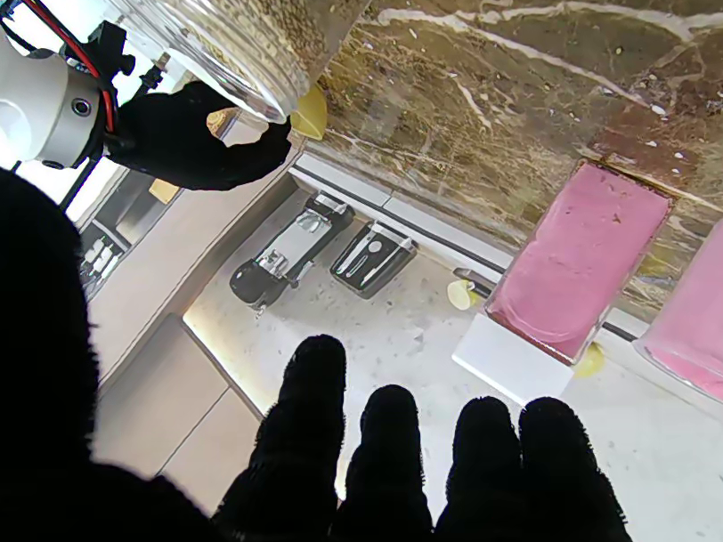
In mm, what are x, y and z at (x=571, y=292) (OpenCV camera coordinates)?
(111, 11, 259)

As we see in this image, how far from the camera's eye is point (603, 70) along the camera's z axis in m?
0.201

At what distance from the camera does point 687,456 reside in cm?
43.6

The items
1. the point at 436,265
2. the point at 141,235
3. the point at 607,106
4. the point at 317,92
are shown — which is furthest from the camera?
the point at 141,235

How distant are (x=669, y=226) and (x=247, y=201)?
71.2 cm

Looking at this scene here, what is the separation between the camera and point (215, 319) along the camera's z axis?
0.745 metres

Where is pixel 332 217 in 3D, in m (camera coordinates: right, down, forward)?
(-0.045, -0.084, 0.766)

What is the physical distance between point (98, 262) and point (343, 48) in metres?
0.822

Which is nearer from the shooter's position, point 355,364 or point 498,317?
point 498,317

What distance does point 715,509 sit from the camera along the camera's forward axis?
1.342 ft

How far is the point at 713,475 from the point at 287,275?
0.551 m

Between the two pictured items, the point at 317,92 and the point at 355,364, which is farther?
the point at 355,364

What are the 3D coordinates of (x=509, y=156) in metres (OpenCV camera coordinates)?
(0.100, -0.078, 0.331)

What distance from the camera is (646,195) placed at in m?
0.259

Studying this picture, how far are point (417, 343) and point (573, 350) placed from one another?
13.79 inches

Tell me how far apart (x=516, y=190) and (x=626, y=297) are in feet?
0.558

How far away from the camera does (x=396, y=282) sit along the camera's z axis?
2.163 ft

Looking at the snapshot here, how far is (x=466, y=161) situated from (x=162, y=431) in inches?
22.32

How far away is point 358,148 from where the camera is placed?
1.754ft

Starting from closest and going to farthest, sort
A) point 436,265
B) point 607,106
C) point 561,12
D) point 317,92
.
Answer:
point 561,12 < point 607,106 < point 317,92 < point 436,265

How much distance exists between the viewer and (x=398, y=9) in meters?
0.251

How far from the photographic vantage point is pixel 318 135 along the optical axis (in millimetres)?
441
